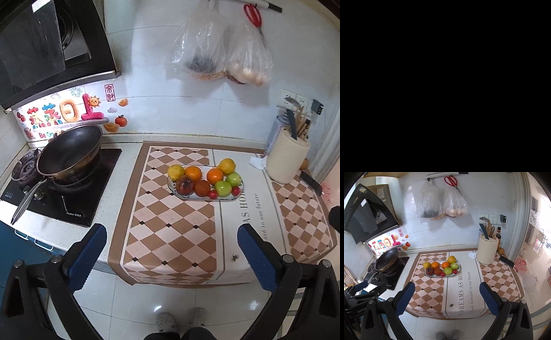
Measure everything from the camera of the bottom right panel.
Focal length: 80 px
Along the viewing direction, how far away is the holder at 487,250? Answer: 50.9 cm, roughly.
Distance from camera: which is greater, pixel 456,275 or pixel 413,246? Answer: Pixel 413,246 sits farther back.
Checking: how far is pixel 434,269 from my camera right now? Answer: 56.3 cm, roughly.
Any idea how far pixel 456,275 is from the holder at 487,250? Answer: roughly 27.8 cm
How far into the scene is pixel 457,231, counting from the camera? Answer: Roughly 66.9 cm.
